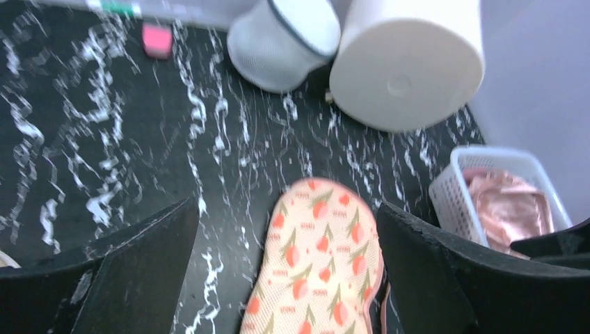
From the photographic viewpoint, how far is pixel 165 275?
0.111m

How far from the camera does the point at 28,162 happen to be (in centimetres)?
36.8

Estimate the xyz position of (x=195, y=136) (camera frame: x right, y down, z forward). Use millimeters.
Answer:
(-147, -53, 467)

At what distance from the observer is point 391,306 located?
47.4cm

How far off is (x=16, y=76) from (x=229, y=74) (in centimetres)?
30.0

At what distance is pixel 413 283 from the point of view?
0.101 metres

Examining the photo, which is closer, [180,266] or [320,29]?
[180,266]

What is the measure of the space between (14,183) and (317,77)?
1.689 ft

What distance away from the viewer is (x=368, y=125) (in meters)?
0.623

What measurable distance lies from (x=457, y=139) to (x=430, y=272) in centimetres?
73.4

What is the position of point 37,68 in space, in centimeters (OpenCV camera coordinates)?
(-35.5, -14.3, 41.8)

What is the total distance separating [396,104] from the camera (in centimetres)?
53.3

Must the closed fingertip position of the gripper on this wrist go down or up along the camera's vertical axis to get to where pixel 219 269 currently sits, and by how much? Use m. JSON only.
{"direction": "down", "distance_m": 0.115}

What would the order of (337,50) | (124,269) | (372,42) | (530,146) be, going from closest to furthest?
(124,269)
(372,42)
(337,50)
(530,146)

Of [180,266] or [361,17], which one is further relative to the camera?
[361,17]

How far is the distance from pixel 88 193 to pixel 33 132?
10.9 cm

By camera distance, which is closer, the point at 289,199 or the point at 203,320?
the point at 203,320

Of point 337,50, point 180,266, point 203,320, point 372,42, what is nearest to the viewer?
point 180,266

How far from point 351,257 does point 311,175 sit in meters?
0.151

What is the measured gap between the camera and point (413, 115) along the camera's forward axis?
21.50 inches

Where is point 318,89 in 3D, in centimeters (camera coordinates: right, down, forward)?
(5.8, -16.3, 61.1)

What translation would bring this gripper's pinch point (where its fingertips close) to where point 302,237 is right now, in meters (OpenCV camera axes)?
(0.020, 0.080, 0.288)

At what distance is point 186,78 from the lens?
1.654 feet

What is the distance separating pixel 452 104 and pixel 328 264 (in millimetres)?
333

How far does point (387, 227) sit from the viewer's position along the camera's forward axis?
0.421 ft

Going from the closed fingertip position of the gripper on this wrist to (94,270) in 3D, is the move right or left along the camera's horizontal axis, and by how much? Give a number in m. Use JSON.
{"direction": "left", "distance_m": 0.045}

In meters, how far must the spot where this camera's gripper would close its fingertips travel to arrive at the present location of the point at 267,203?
0.321
